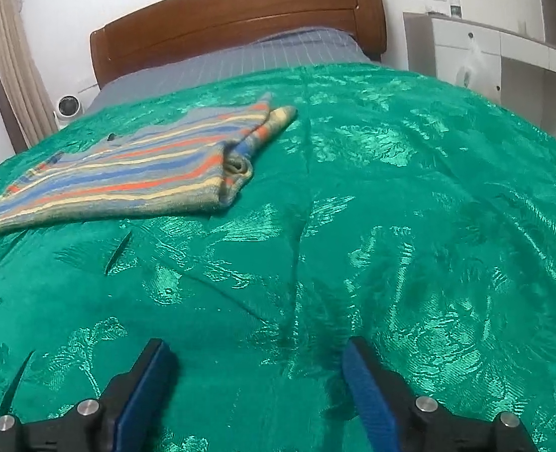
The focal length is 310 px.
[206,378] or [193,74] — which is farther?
[193,74]

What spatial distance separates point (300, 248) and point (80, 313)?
0.368ft

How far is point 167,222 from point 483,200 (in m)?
0.20

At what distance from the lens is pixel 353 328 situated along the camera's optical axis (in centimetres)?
10.6

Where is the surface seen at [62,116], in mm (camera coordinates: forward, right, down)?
(1708, -1486, -832)

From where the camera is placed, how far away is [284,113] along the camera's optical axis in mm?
334

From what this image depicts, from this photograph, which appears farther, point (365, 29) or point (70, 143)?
point (365, 29)

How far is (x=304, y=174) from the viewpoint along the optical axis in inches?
8.42

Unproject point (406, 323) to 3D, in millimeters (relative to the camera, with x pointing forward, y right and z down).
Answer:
(103, 48, 34)

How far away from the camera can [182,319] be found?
117mm

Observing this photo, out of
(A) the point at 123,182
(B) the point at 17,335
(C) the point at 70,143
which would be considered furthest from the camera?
(C) the point at 70,143

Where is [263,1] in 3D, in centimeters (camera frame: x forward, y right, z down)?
(136.8, -4.5, -123.4)

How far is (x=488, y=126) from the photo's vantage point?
0.28 m

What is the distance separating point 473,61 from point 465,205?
146.6 cm

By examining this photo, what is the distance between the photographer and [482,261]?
4.82 inches

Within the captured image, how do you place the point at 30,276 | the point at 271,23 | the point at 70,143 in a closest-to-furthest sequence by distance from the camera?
the point at 30,276, the point at 70,143, the point at 271,23

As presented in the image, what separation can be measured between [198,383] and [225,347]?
0.056ft

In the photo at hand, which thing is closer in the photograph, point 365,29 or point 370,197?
point 370,197

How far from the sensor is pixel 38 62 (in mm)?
1640

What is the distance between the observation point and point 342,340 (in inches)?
4.02

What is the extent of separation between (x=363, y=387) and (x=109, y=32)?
86.72 inches

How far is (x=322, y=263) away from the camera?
135mm

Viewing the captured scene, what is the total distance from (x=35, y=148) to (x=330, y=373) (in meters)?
1.11
